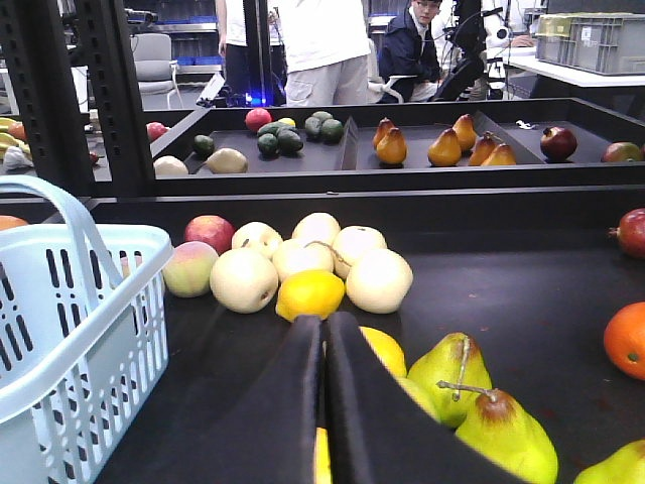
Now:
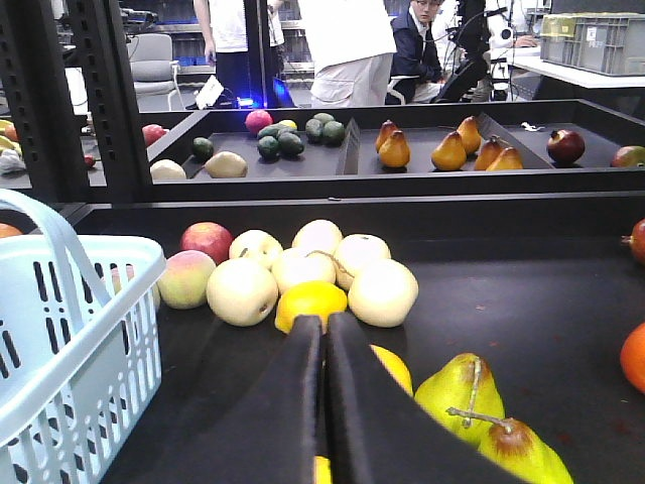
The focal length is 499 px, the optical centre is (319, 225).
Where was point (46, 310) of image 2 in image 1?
[58, 295]
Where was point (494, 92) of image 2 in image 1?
[490, 91]
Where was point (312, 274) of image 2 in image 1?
[311, 263]
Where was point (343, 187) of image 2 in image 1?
[341, 181]
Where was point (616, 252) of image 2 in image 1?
[603, 243]
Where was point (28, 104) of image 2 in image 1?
[36, 101]
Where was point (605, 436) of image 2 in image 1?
[587, 411]
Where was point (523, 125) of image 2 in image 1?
[518, 123]
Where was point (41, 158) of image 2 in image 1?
[48, 154]
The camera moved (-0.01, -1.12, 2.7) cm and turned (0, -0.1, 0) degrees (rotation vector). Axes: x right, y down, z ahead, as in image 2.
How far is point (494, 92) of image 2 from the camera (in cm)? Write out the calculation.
In image 1: (490, 91)
Lens distortion: small
Without the rotation = (490, 91) rotated by (0, 0.1, 0) degrees = (491, 91)
Shift in x = 491 - 494 = -3 px, too small to triangulate
Depth by eye: about 224.0 cm
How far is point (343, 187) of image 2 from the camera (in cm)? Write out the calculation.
In image 1: (341, 181)
Lens distortion: small
Without the rotation = (341, 181) rotated by (0, 0.1, 0) degrees = (342, 181)
Shift in y = 181 - 187 = -6 px, too small to triangulate
Depth by eye: about 91.9 cm
